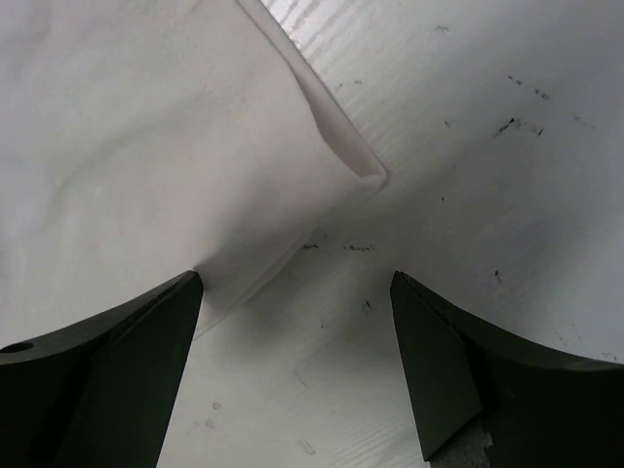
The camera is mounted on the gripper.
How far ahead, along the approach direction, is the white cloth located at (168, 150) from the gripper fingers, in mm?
32 millimeters.

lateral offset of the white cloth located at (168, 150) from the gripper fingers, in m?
Left 0.047 meters.

